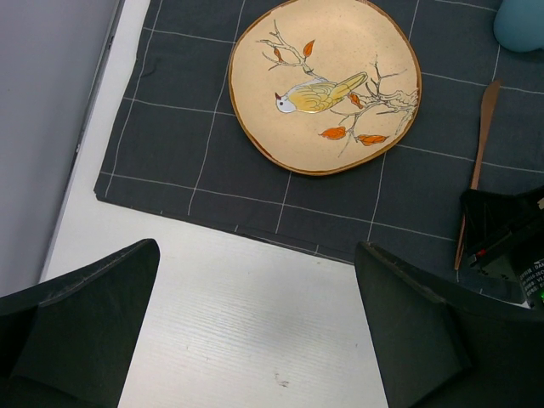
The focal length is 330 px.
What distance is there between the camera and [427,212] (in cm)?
34.7

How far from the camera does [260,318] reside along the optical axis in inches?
13.86

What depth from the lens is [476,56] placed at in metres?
0.362

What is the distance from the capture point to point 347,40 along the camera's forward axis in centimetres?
36.4

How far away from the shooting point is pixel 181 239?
14.39 inches

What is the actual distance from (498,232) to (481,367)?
255mm

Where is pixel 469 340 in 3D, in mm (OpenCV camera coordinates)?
(40, 26, 66)

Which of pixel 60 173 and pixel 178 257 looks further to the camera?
pixel 60 173

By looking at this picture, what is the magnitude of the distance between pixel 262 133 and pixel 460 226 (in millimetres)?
228

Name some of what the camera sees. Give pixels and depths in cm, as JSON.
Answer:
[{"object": "knife", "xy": [478, 156], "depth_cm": 35.1}]

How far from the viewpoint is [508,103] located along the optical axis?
354 millimetres

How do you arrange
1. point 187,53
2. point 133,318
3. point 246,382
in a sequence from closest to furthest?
point 133,318 < point 246,382 < point 187,53

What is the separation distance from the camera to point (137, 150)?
0.371 meters

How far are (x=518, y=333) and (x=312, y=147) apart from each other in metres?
0.313

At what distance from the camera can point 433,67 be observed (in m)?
0.363

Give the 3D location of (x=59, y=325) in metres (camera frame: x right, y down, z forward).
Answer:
(-0.051, 0.028, 0.080)

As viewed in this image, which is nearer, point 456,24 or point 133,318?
point 133,318
